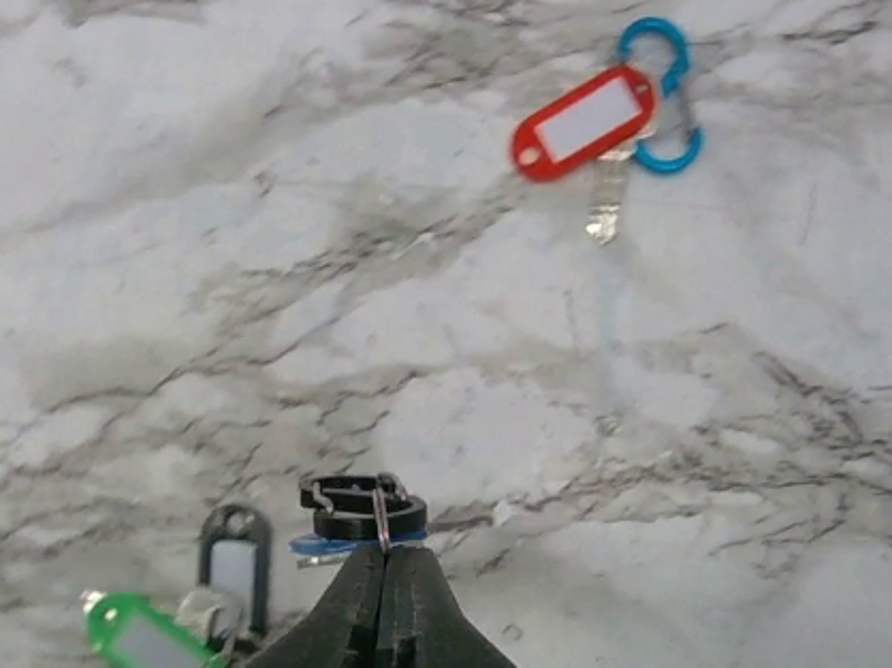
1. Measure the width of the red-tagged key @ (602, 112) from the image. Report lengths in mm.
around 22 millimetres
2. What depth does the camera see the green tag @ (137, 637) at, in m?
around 0.26 metres
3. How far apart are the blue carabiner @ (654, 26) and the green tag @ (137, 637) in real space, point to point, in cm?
around 25 centimetres
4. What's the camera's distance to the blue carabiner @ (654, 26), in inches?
around 11 inches
